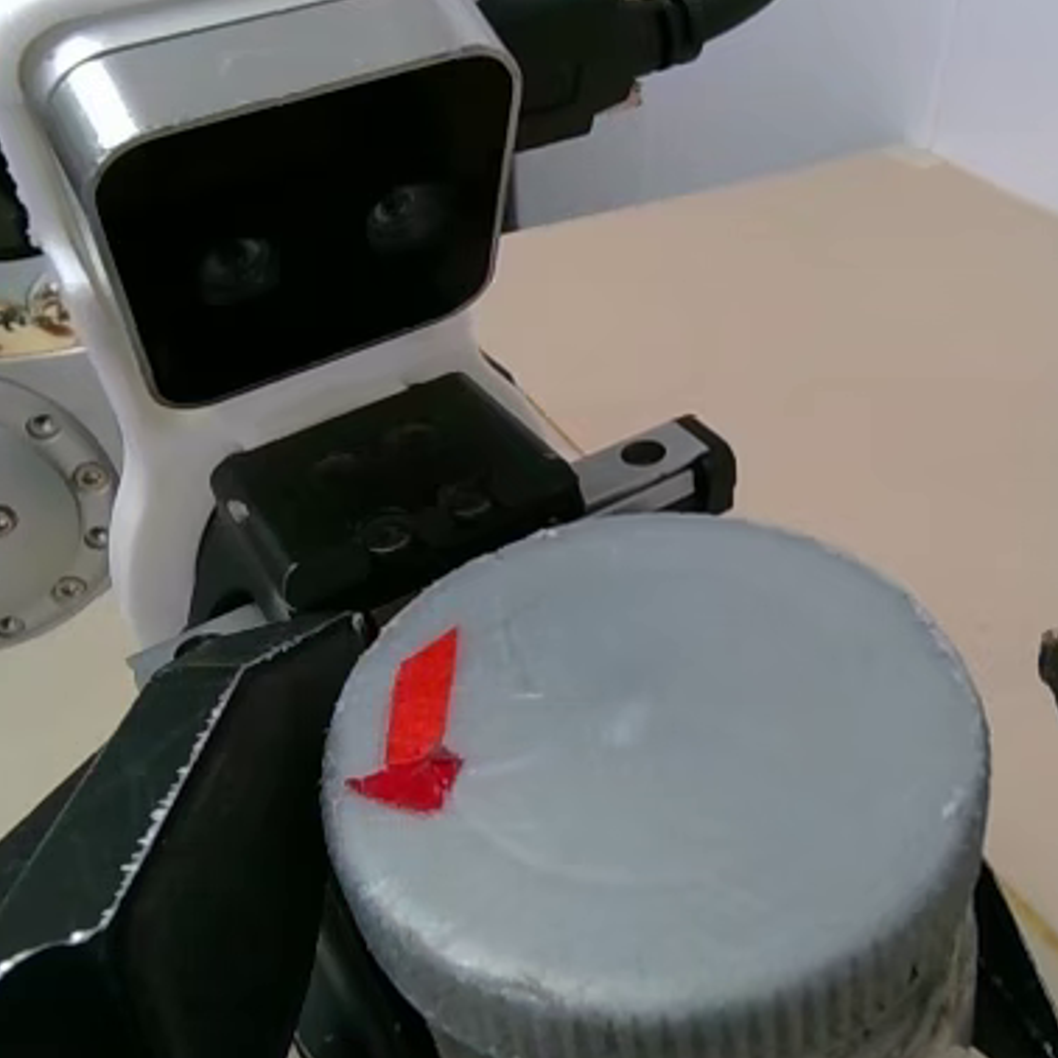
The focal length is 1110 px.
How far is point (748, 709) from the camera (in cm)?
8.2
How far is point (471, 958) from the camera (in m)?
0.068
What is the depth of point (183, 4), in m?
0.094
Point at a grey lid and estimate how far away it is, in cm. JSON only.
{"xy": [695, 860], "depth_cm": 7.2}
